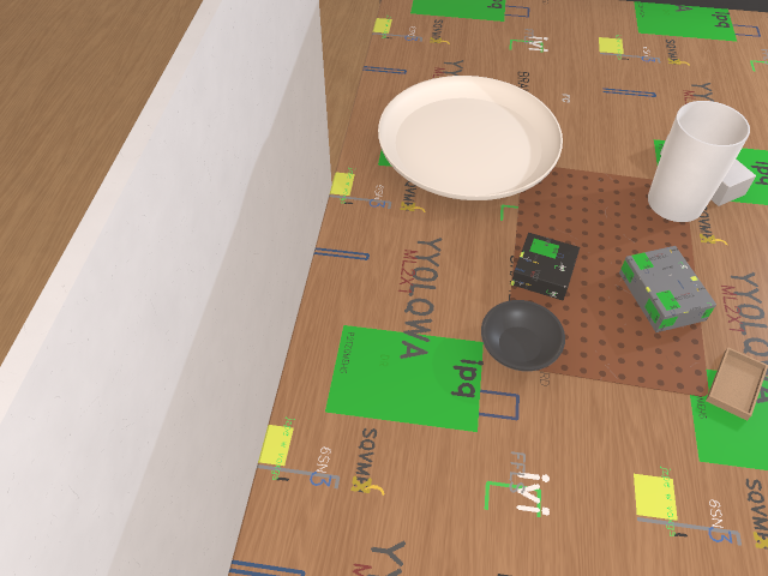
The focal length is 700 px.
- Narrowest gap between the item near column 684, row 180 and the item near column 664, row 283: 0.07 m
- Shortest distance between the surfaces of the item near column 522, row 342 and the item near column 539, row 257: 0.03 m
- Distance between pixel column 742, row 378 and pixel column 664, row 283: 0.12 m
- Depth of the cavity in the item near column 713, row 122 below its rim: 0.12 m
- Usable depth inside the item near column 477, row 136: 0.02 m
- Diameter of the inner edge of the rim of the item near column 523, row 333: 0.08 m
